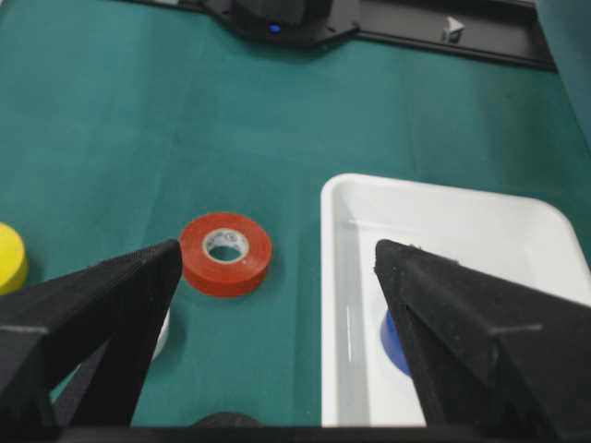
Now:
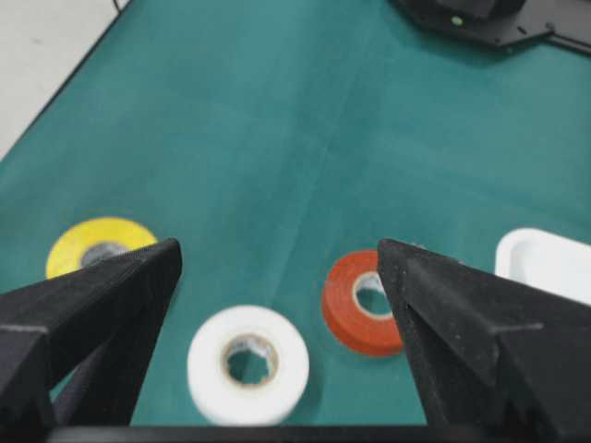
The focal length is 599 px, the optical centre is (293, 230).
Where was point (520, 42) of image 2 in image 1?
[332, 40]
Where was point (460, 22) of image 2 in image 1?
[278, 29]
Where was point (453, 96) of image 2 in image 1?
[280, 88]
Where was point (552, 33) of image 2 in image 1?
[358, 29]
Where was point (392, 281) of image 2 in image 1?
on the gripper
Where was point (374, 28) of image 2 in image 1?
[205, 43]
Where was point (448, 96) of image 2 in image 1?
[276, 89]
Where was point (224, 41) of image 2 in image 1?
[67, 69]
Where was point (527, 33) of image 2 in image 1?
[336, 31]
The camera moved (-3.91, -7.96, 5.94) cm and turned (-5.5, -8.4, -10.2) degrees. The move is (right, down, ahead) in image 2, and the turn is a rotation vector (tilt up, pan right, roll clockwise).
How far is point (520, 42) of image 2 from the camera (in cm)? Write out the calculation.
Same point in image 1: (332, 40)
Lens distortion: small
Corrected for the turn = (332, 40) rotated by (5.5, 8.4, 10.2) degrees = (465, -12)
Parallax in x = 465 - 520 = -55 px
Pixels from centre = 465 - 293 = 172 px
Depth = (focal length · move right - pixels from centre · move ahead) / parallax = (599 · (-3.91) - 172 · 5.94) / (-55) = (-2342.09 - 1021.68) / (-55) = -3363.77 / (-55) = 61.2 cm
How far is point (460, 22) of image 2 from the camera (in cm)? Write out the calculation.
Same point in image 1: (278, 29)
Lens distortion: small
Corrected for the turn = (278, 29) rotated by (5.5, 8.4, 10.2) degrees = (410, -31)
Parallax in y = -31 - 22 = -53 px
Pixels from centre = -31 - 230 = -261 px
Depth = (focal length · move down - pixels from centre · move ahead) / parallax = (599 · (-7.96) - (-261) · 5.94) / (-53) = (-4768.04 - (-1550.34)) / (-53) = -3217.7 / (-53) = 60.7 cm
